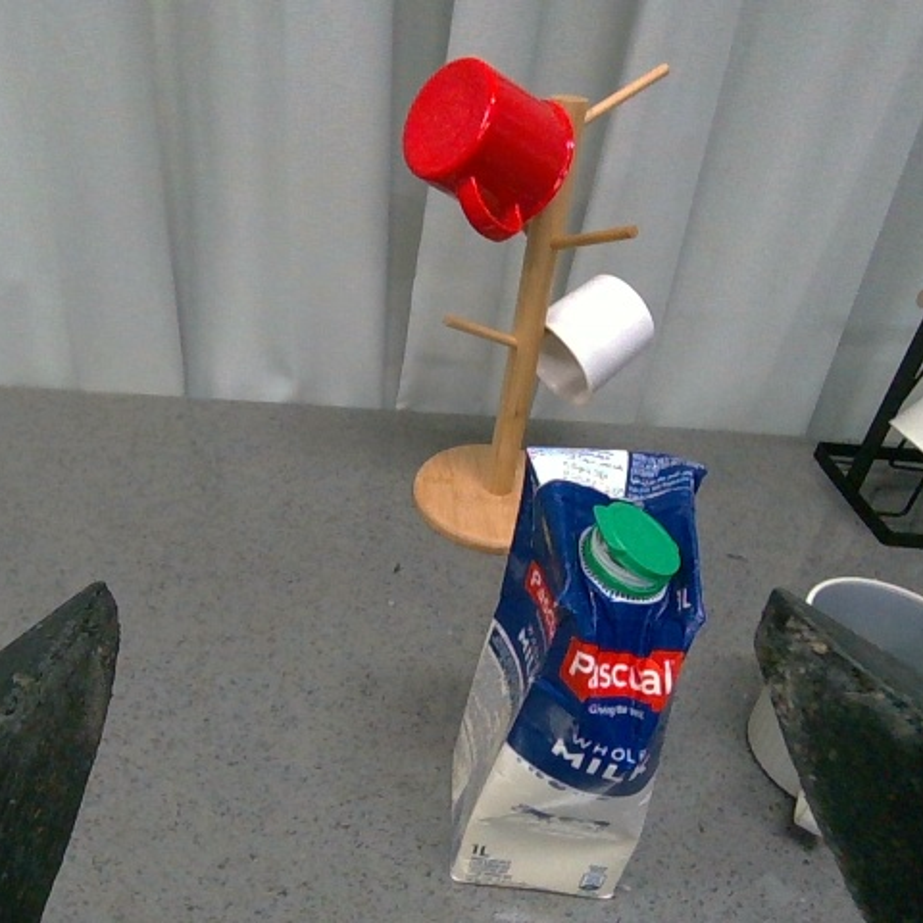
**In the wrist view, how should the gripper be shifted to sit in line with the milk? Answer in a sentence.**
You'd go 59 mm to the right and 115 mm down.

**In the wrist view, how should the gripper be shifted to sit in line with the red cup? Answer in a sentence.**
You'd go 54 mm to the right and 30 mm up.

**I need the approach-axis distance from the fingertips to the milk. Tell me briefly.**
The milk: 105 mm.

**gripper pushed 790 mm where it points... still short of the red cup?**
No

